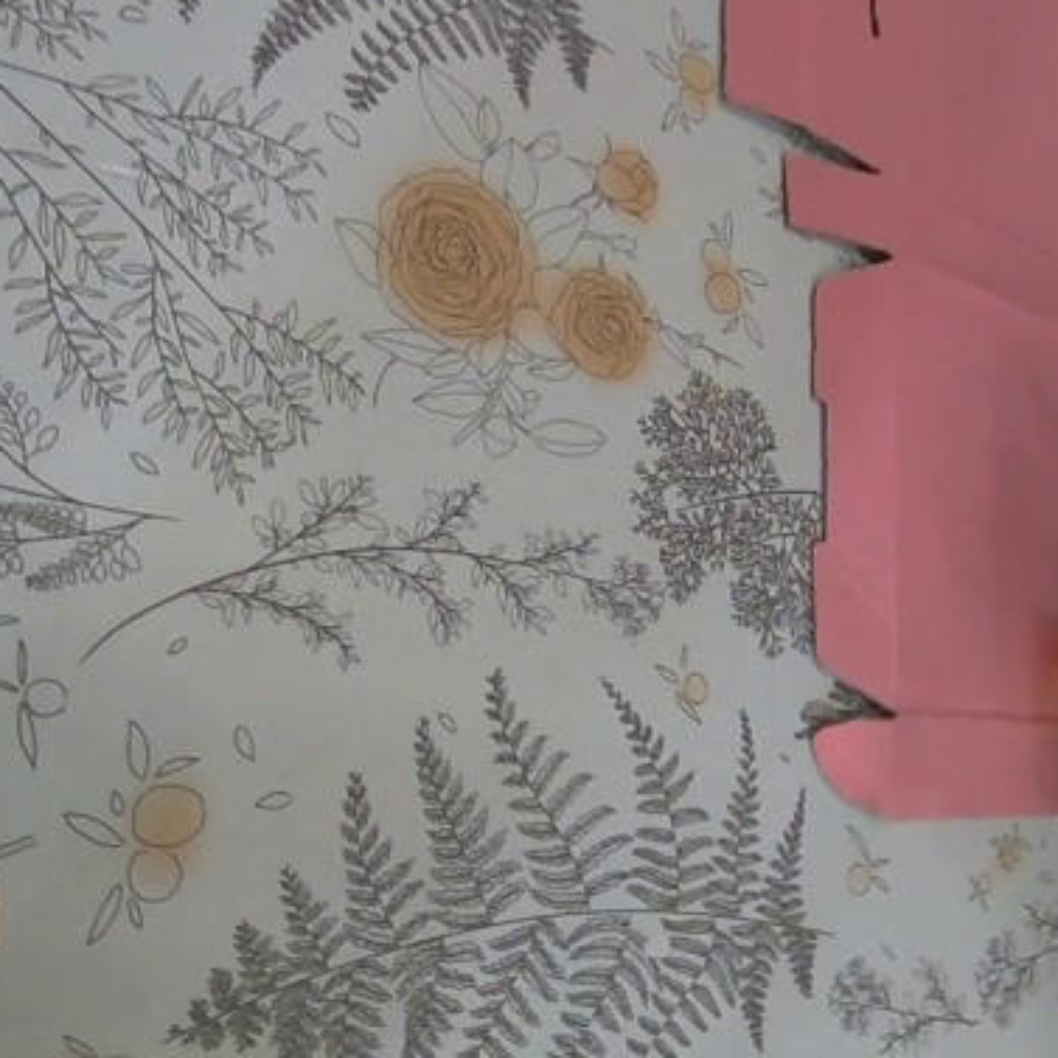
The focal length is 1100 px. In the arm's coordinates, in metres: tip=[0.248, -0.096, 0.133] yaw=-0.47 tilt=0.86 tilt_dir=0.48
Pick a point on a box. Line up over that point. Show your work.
Box: pixel (1008, 340)
Where the gripper would land: (148, 773)
Gap right in the image ~ 0.267 m
Gap up in the image ~ 0.122 m
Image right, in the arm's axes = (cos(yaw), sin(yaw)) = (cos(-0.47), sin(-0.47)) = (0.892, -0.453)
Image up, in the arm's axes = (-sin(yaw), cos(yaw)) = (0.453, 0.892)
Move = gap right * image right + gap up * image up = 0.267 * (0.892, -0.453) + 0.122 * (0.453, 0.892) = (0.293, -0.012) m
New position = tip + move = (0.248, -0.096) + (0.293, -0.012) = (0.541, -0.108) m
Length of the move = sqrt(0.293**2 + (-0.012)**2) = 0.293 m
Already lined up (within 0.02 m)? 0.293 >= 0.02, so no
